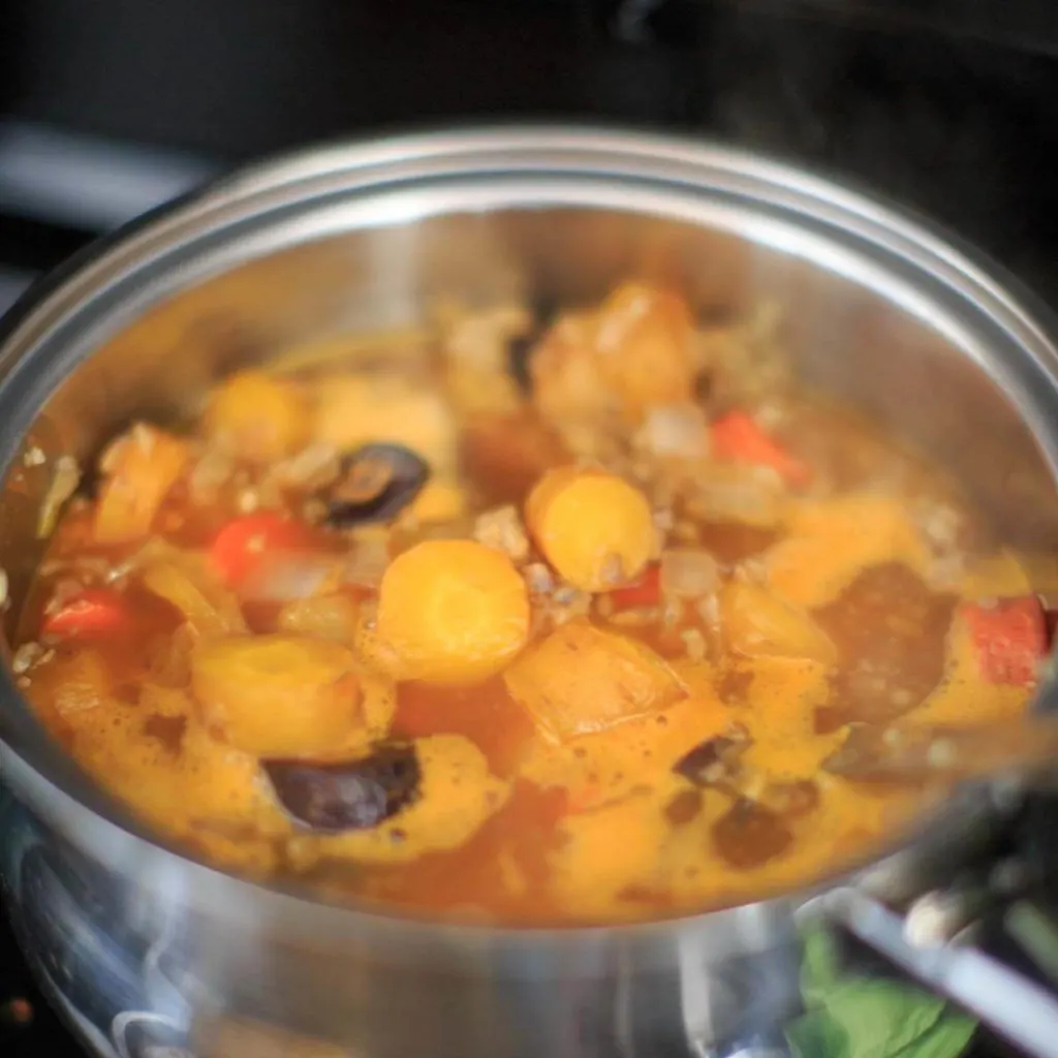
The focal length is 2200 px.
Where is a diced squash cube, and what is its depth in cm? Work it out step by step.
Position in the image: (590, 681)
Edge pixels: (508, 684), (679, 681)
Size in the image = sqrt((679 - 508)**2 + (684 - 681)**2) = 171 px
True size ~ 3.1 cm
Depth = focal length * true size / size in the image = 2200 * 3.1 / 171 = 39.9 cm
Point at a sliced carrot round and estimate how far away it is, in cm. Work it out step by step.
Position in the image: (452, 612)
Edge pixels: (378, 628), (528, 596)
Size in the image = sqrt((528 - 378)**2 + (628 - 596)**2) = 153 px
True size ~ 2.8 cm
Depth = focal length * true size / size in the image = 2200 * 2.8 / 153 = 40.3 cm
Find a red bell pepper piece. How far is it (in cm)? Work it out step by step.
Position in the image: (255, 542)
Edge pixels: (210, 562), (304, 523)
Size in the image = sqrt((304 - 210)**2 + (562 - 523)**2) = 102 px
True size ~ 2.0 cm
Depth = focal length * true size / size in the image = 2200 * 2.0 / 102 = 43.1 cm
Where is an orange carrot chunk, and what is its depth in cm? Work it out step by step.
Position in the image: (590, 527)
Edge pixels: (536, 483), (643, 568)
Size in the image = sqrt((643 - 536)**2 + (568 - 483)**2) = 137 px
True size ~ 2.6 cm
Depth = focal length * true size / size in the image = 2200 * 2.6 / 137 = 41.8 cm
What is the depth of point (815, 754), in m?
0.391
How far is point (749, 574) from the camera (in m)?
0.420
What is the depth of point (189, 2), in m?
0.477
